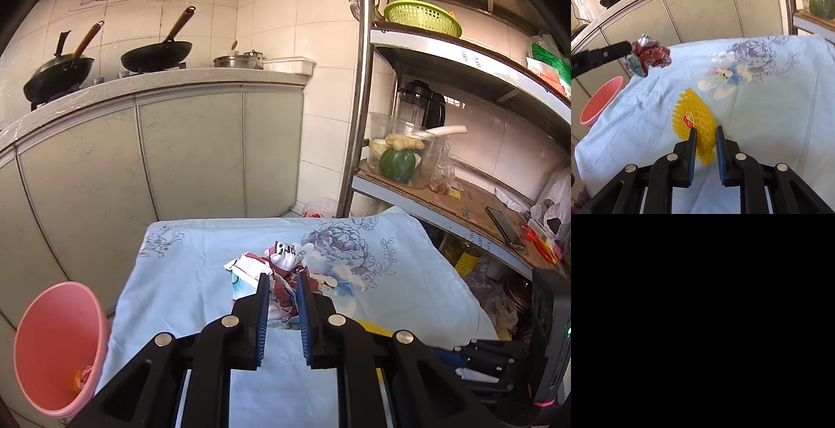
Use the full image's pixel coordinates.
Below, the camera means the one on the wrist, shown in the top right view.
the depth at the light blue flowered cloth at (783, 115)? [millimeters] 152 millimeters
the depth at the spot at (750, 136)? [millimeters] 152 millimeters
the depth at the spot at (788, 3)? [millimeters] 282 millimeters
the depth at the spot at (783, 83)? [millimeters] 185 millimeters
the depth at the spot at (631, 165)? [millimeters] 70 millimeters
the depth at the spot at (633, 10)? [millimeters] 527 millimeters
